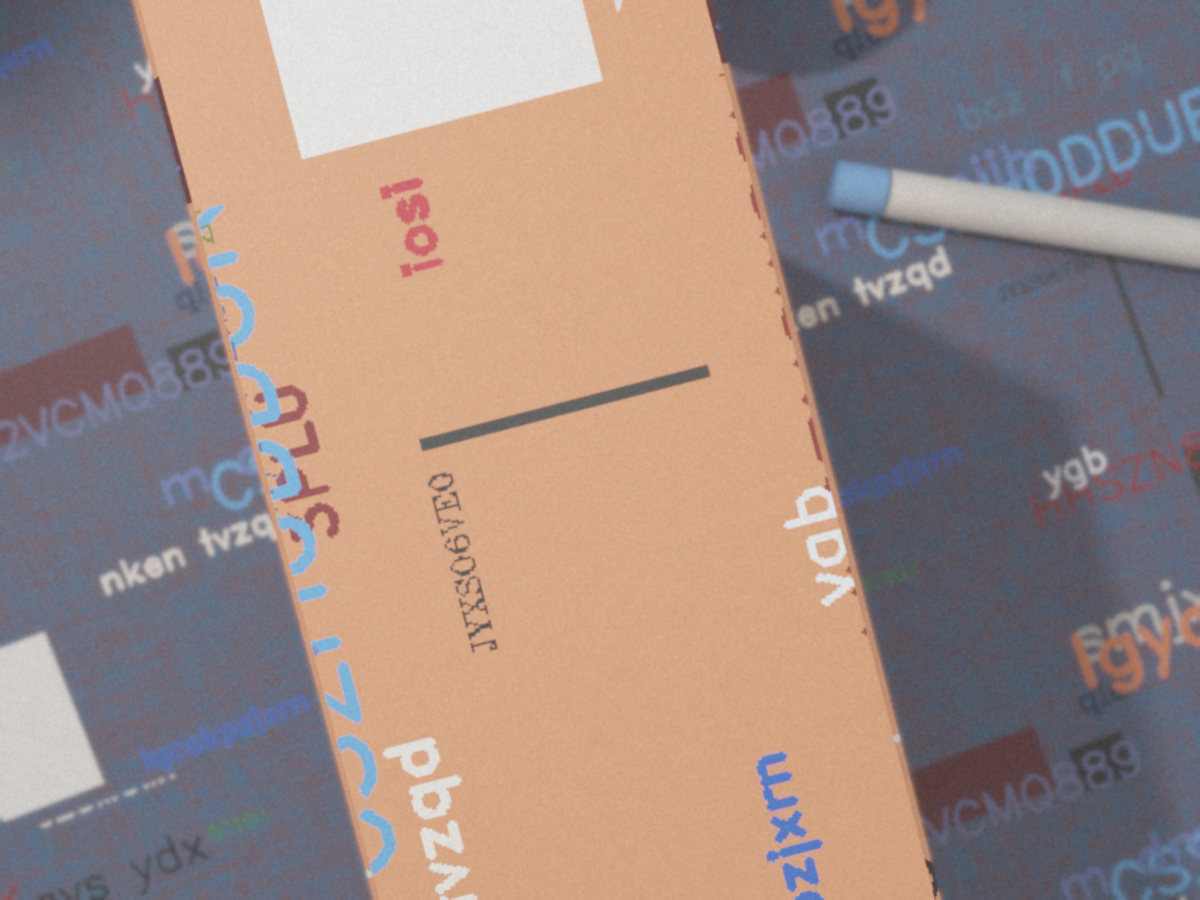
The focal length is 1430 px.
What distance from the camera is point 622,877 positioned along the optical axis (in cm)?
15.1

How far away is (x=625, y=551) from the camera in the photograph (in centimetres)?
15.0

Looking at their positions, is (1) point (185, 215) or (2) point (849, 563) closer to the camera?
(2) point (849, 563)

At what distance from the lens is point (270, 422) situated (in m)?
0.150

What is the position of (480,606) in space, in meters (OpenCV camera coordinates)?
(-0.013, 0.016, 0.150)

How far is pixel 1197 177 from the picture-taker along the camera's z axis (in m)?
0.367

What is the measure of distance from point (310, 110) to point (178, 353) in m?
0.234

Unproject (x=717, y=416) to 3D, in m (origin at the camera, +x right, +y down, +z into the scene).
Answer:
(0.012, -0.004, 0.150)

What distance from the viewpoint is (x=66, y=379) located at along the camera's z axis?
14.52 inches

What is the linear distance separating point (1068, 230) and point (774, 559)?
23.8 cm

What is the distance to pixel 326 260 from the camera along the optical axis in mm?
149

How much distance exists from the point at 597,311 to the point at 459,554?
0.096 feet

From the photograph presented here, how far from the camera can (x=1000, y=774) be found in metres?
0.372

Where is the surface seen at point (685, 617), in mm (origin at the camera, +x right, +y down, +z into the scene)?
(9, 18, 150)

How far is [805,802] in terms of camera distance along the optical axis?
0.151 meters

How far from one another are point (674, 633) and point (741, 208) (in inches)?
1.77

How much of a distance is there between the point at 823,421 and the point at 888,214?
5.5cm

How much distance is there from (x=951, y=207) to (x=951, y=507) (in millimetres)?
77

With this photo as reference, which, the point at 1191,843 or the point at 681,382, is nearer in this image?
the point at 681,382

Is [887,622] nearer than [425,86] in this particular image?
No

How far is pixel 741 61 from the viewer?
36.6cm
